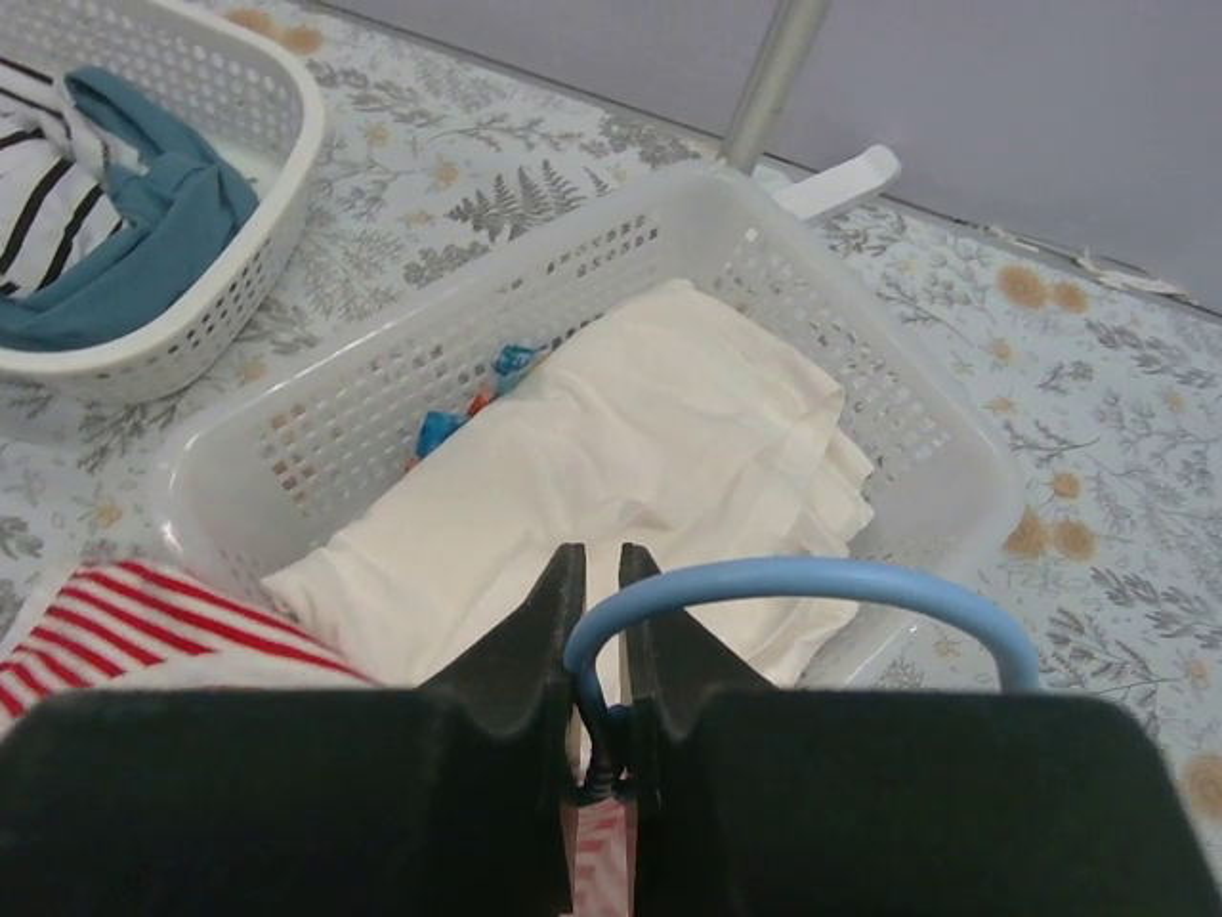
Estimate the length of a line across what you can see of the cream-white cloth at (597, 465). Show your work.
True size ≈ 29.4 cm
Endpoints: (314, 551), (843, 392)
Size in pixels = √((843 − 314)² + (551 − 392)²) = 552 px
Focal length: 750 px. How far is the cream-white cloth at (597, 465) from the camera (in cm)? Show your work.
Depth = focal length × true size / size in pixels = 750 × 29.4 / 552 = 39.9 cm
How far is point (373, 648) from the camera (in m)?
0.321
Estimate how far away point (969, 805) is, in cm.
3.1
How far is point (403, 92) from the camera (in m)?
0.546
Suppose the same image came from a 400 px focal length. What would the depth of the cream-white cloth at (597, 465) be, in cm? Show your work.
Depth = focal length × true size / size in pixels = 400 × 29.4 / 552 = 21.3 cm
